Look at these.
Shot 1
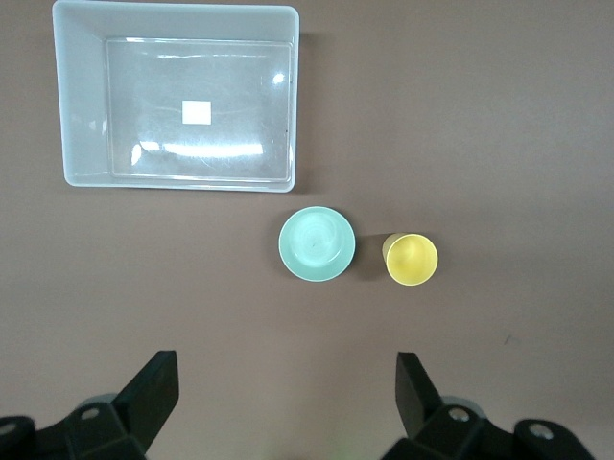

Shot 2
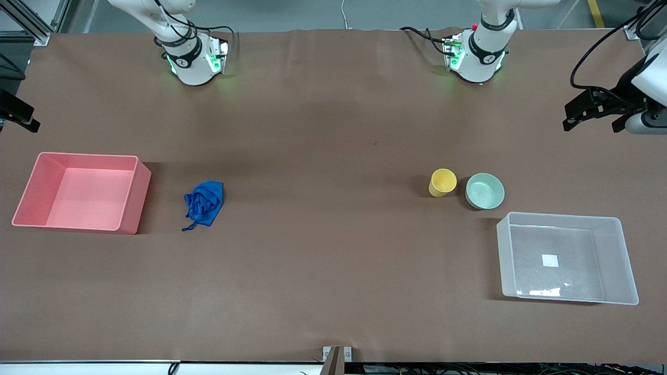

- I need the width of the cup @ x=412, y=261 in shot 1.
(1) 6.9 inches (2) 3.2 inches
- 2
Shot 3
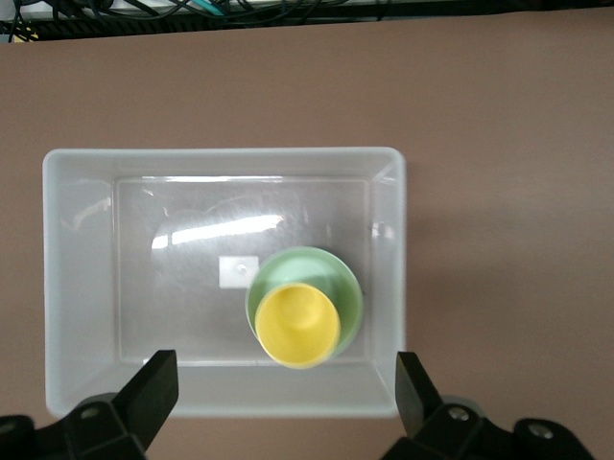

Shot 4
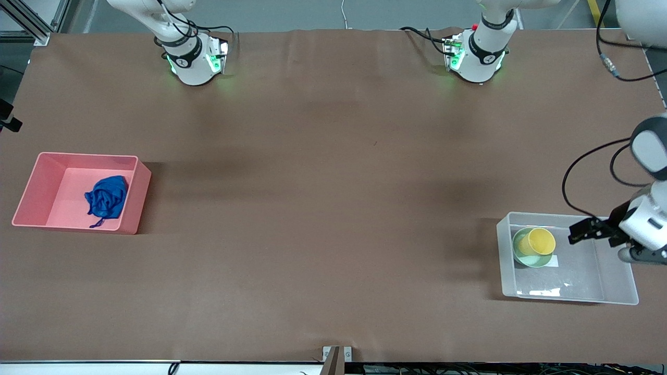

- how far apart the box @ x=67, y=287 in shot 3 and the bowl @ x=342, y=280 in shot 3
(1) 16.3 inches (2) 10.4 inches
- 2
